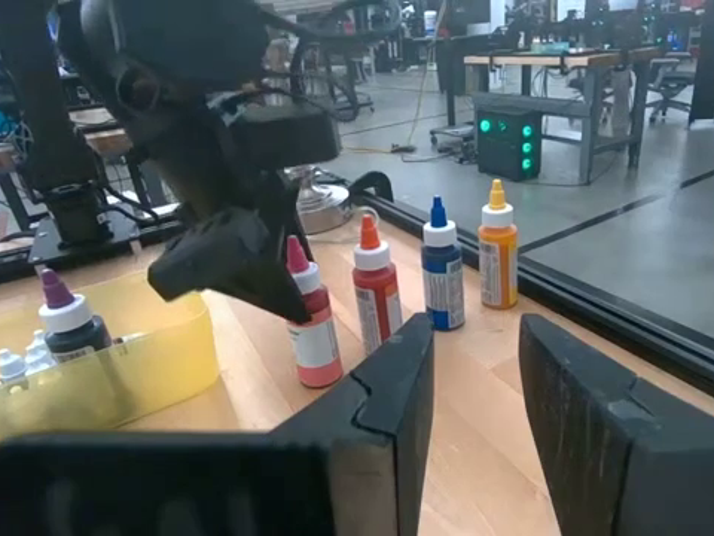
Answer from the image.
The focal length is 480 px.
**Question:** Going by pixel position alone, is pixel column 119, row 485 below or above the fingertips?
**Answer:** Pixel column 119, row 485 appears below the fingertips in the image.

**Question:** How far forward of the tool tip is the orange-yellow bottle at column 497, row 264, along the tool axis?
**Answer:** Along where the gripper points, the separation between its tips and the orange-yellow bottle at column 497, row 264 is 0.319 m.

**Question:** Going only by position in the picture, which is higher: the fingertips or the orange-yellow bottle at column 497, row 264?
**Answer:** In the picture, the orange-yellow bottle at column 497, row 264 appears higher than the fingertips.

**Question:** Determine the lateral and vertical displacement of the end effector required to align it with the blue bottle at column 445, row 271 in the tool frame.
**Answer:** To line the gripper up with the blue bottle at column 445, row 271 in its own frame, it should move 0.007 m to the right and 0.090 m down.

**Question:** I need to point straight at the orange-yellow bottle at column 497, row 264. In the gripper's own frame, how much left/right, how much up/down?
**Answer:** To center the orange-yellow bottle at column 497, row 264 on the tool axis, the gripper moves 0.056 m to the right and 0.096 m down.

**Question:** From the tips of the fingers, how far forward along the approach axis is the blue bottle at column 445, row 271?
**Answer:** The blue bottle at column 445, row 271 lies ahead of the gripper tips, along the gripper axis, by 0.282 m.

